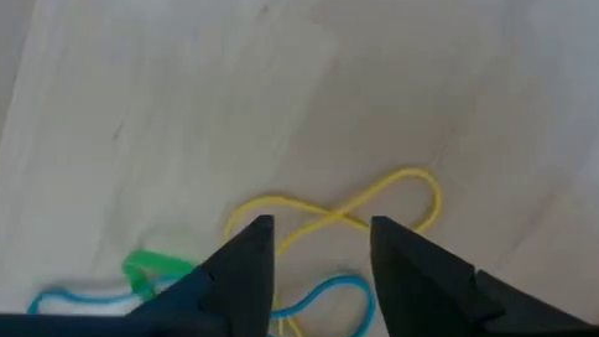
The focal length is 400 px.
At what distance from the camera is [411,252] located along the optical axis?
0.272 feet

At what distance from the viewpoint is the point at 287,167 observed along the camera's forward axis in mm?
143

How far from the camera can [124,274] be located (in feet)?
0.517

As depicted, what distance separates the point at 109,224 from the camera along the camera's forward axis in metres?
0.150

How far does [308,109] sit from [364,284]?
72 millimetres

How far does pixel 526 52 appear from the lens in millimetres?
131

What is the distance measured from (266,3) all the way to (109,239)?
0.348ft

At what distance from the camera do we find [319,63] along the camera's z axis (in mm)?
131

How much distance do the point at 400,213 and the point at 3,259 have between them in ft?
0.522

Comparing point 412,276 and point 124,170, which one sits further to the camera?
point 124,170

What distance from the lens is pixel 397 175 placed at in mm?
144

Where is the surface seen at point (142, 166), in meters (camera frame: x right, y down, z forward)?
(-0.057, -0.001, 0.142)

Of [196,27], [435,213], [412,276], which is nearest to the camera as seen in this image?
[412,276]

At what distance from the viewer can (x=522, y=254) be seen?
0.156m

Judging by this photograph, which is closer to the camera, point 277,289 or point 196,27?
point 196,27

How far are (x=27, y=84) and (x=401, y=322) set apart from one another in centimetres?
13.9

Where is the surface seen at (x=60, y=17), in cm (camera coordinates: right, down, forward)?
(-7.8, -4.9, 12.5)

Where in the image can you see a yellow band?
[339,214]
